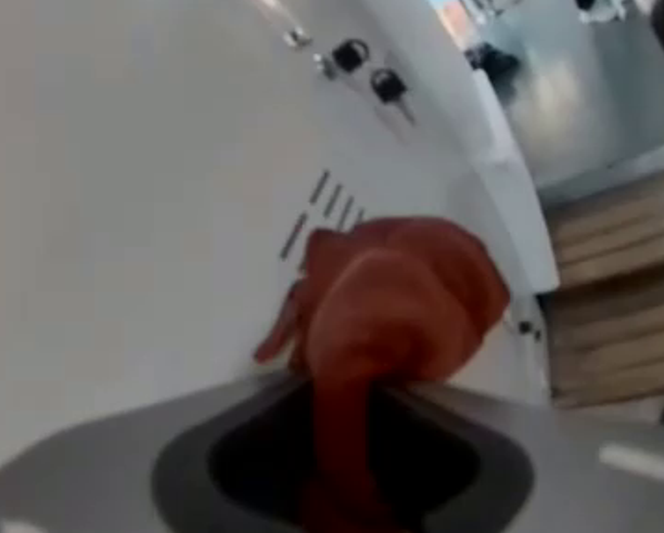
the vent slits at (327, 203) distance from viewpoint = 148mm
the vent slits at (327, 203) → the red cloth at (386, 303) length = 69mm
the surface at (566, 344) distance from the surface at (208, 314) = 993mm
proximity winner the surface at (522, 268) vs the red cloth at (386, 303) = the red cloth at (386, 303)
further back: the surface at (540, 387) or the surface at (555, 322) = the surface at (555, 322)
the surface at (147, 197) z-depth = 82mm
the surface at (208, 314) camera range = 92mm
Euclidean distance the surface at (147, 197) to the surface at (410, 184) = 204mm
